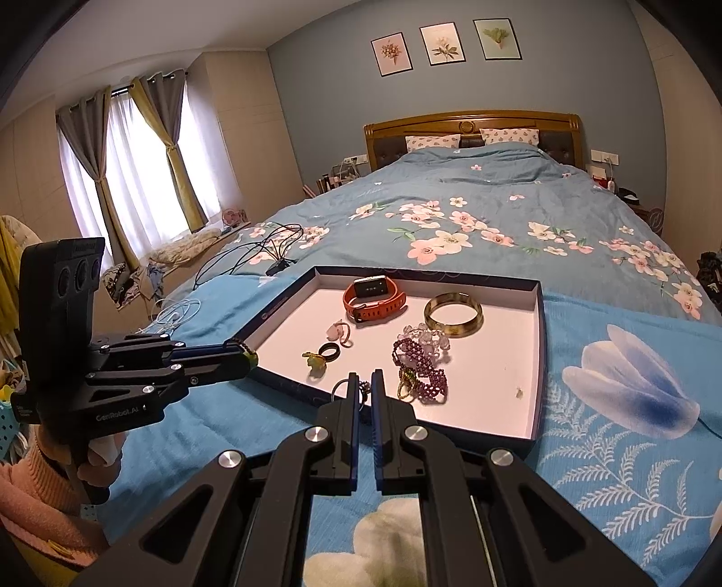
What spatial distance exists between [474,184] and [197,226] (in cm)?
235.1

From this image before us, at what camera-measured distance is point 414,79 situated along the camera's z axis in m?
1.628

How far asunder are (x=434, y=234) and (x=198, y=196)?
99.91 inches

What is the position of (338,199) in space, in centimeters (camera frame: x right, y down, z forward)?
(-11.8, -55.2, 126.7)

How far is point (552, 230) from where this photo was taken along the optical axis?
0.634m

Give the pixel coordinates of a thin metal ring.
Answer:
(339, 389)

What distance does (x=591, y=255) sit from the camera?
468mm

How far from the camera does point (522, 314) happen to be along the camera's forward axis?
259 millimetres

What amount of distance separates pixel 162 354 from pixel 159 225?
258.6 cm

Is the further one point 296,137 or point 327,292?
point 296,137

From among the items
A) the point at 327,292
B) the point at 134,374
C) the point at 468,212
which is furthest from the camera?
the point at 468,212

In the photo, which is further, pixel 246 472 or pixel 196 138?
pixel 196 138

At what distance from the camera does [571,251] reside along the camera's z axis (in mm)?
501

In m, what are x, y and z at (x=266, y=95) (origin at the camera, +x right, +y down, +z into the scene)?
(-1.004, -2.265, 2.106)

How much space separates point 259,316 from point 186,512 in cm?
28.7

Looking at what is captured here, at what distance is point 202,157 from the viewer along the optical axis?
2074 millimetres

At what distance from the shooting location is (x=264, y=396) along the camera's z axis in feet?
0.812

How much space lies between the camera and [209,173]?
219.6 cm
